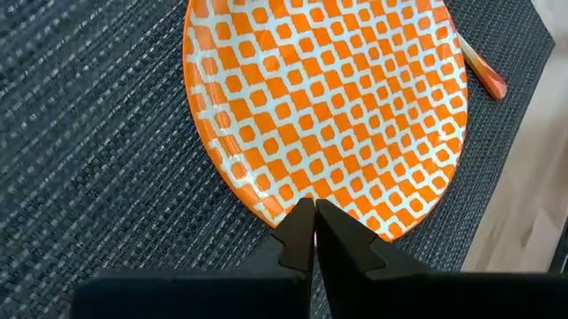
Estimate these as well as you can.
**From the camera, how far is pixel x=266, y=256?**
Somewhere near 63 mm.

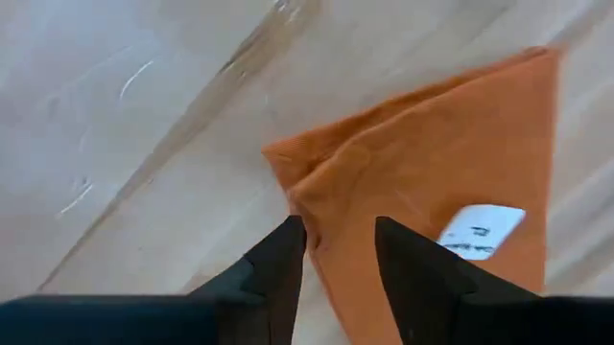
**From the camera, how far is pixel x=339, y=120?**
Somewhere near 119 mm.

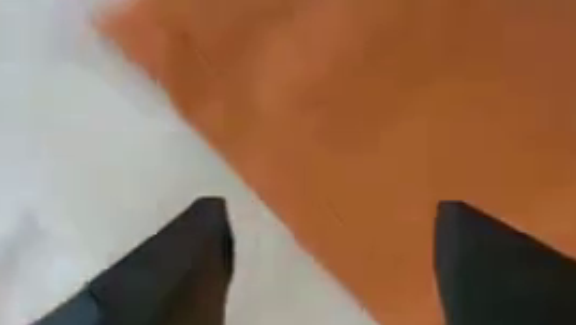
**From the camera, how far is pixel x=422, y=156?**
Somewhere near 169 mm.

